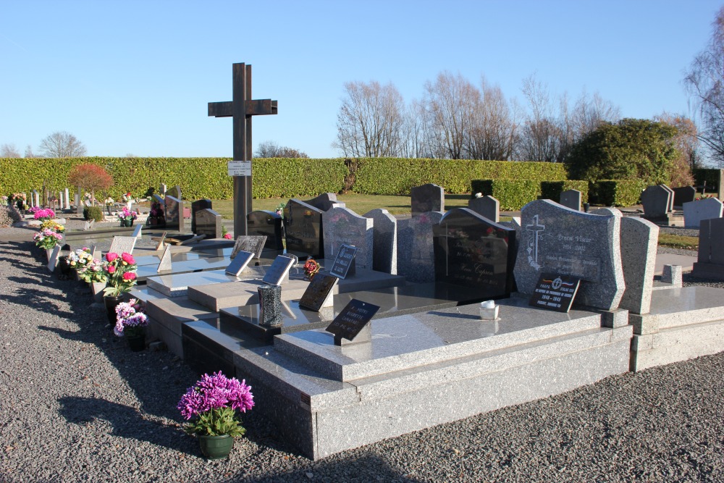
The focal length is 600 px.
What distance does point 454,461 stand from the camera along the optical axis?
362 centimetres

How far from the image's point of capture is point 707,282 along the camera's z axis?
9.70 meters

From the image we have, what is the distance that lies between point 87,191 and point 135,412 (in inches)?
894

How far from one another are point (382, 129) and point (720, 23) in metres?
23.9

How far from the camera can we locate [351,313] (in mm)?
4398

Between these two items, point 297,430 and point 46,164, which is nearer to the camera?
point 297,430

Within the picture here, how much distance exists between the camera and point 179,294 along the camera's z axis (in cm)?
695

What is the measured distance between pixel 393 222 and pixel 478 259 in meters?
1.67

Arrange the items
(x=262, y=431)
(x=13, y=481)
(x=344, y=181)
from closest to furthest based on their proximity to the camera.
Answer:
(x=13, y=481) < (x=262, y=431) < (x=344, y=181)

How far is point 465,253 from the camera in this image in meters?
6.74

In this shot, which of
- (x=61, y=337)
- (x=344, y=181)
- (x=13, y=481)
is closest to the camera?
(x=13, y=481)

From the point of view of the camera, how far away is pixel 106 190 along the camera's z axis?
27.2 meters

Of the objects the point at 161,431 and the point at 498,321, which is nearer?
the point at 161,431

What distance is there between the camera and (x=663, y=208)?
20.2 m

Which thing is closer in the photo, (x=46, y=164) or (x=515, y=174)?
(x=46, y=164)

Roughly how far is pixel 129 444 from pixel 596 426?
3.10 metres

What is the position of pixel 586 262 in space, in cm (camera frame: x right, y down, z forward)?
(201, 19, 539)

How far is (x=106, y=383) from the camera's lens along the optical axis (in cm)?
502

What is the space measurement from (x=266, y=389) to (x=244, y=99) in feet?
28.8

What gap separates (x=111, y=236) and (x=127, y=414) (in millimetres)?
9926

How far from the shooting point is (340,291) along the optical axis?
673 centimetres

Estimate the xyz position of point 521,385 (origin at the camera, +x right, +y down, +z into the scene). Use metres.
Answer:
(1.20, 1.09, 4.55)

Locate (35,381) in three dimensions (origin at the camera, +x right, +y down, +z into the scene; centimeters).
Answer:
(-273, 117, 505)
